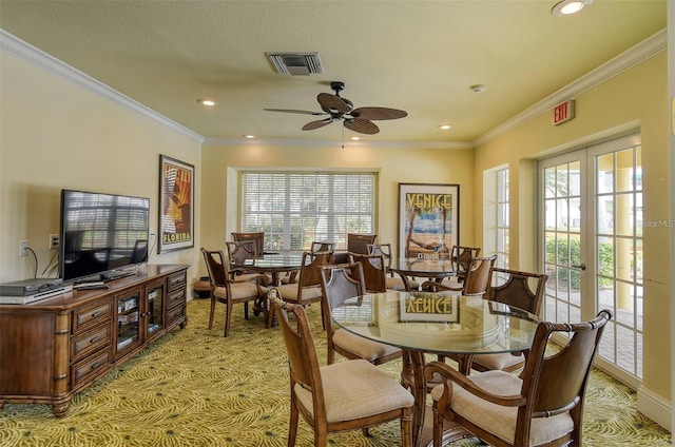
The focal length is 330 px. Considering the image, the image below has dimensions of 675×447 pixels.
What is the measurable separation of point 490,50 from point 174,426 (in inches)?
137

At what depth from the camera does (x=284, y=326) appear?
1592 millimetres

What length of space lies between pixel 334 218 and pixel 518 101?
3410mm

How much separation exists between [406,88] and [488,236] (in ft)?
10.1

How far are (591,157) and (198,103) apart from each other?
13.6ft

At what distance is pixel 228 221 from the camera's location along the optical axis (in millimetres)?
5715

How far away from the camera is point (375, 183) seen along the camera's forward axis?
19.8ft

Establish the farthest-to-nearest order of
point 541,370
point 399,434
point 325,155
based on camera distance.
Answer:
point 325,155, point 399,434, point 541,370

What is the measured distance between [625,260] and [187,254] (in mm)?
5342

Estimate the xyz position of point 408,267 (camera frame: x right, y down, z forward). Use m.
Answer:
(0.86, 0.53, 4.05)

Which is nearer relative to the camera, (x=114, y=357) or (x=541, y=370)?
(x=541, y=370)

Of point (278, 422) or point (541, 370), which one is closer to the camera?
point (541, 370)

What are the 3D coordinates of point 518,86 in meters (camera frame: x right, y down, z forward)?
(1.76, -1.33, 3.25)

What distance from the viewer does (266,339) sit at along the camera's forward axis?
3.73m

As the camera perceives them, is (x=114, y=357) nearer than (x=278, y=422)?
No

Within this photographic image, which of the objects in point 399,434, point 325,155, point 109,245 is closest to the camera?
point 399,434

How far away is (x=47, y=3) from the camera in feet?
6.77

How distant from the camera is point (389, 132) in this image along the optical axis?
197 inches

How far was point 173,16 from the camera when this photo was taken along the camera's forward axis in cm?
217

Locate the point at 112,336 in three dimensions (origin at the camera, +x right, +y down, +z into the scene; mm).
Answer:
(-1824, 918, 2707)

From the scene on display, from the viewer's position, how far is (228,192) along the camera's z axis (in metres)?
5.71

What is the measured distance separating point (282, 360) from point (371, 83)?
2794 millimetres

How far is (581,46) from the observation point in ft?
8.11
